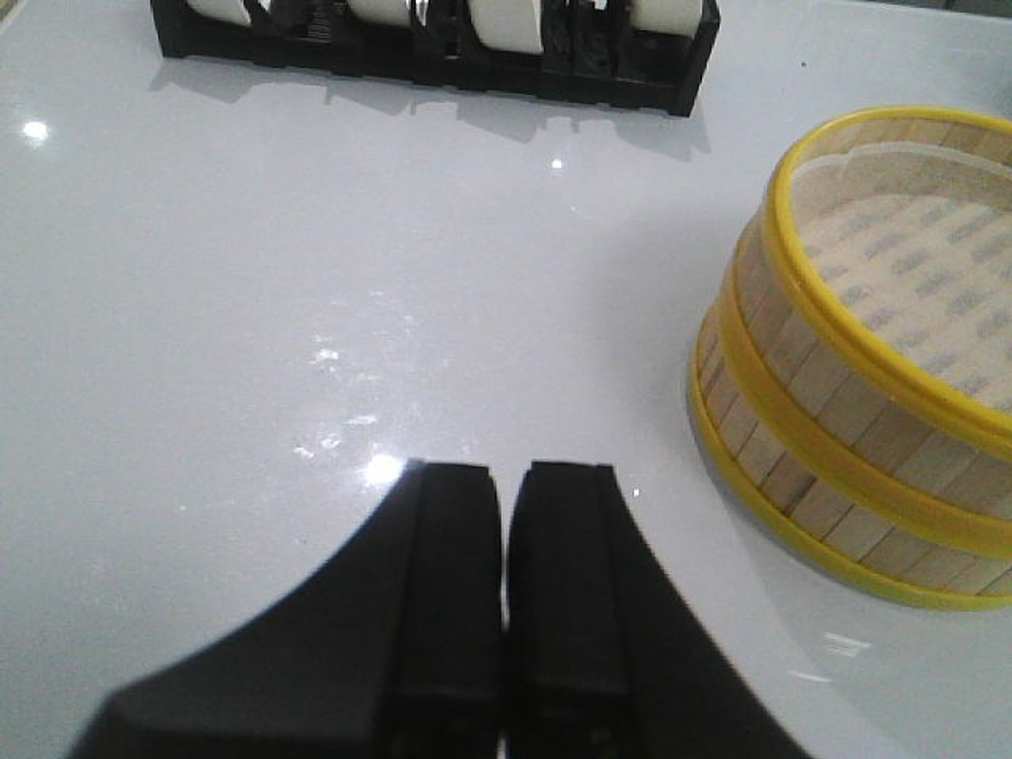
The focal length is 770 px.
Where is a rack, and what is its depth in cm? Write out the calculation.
Pixel: (445, 54)
Edges: (174, 57), (709, 57)
Apparent size = 709 - 174 = 535 px
True size ≈ 39.7 cm
Depth = focal length · true size / apparent size = 770 · 39.7 / 535 = 57.1 cm
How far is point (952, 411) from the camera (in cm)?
28.1
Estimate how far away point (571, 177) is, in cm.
54.7
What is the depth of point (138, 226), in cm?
46.9
